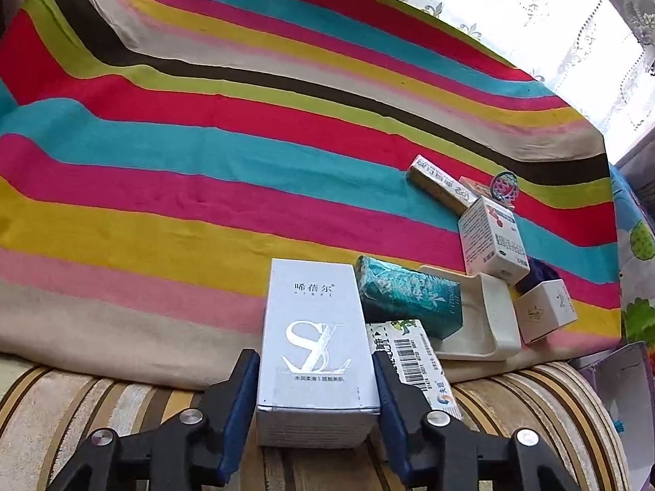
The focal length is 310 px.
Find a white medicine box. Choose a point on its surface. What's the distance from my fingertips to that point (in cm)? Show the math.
Where the fingertips would meet: at (312, 357), depth ≈ 13.1 cm
White medicine box: at (316, 398), depth ≈ 9.6 cm
Forward = object depth − fingertip depth = 9.6 − 13.1 = -3.5 cm
Right of the fingertips ≈ 0.2 cm
Down from the fingertips ≈ 0.5 cm
Straight-line distance = √(forward² + right² + down²) = √((-3.5)² + 0.2² + 0.5²) = 3.5 cm
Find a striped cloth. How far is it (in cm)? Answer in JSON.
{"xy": [167, 127], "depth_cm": 23.1}
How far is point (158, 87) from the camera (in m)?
0.260
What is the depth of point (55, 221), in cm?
16.0
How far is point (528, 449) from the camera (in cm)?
5.7
